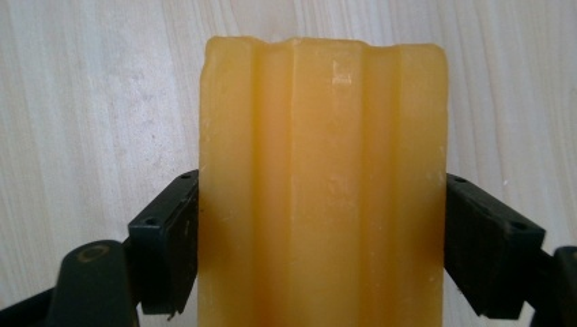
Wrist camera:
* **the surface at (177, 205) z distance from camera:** 7 centimetres.
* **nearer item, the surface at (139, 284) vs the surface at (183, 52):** The surface at (139, 284).
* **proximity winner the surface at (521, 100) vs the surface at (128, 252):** The surface at (128, 252).
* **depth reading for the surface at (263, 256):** 8 centimetres.
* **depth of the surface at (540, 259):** 6 centimetres.
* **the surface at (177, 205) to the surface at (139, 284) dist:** 2 centimetres.
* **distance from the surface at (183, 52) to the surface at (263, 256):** 13 centimetres.
